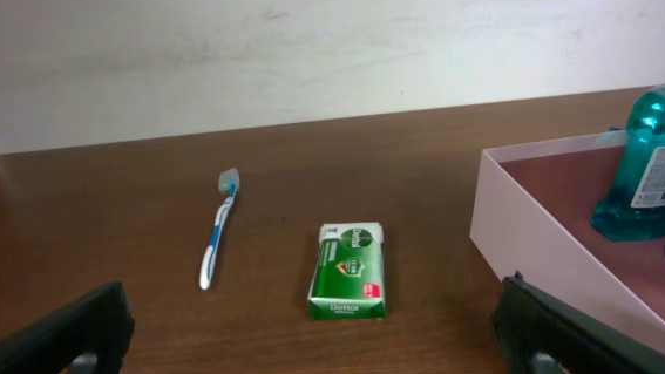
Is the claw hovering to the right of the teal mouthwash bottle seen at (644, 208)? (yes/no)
No.

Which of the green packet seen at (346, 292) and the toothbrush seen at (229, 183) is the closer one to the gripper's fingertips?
The green packet.

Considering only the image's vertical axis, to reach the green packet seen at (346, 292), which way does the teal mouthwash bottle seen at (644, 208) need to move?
Down.

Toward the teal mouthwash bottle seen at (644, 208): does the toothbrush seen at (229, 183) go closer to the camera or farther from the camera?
Closer.

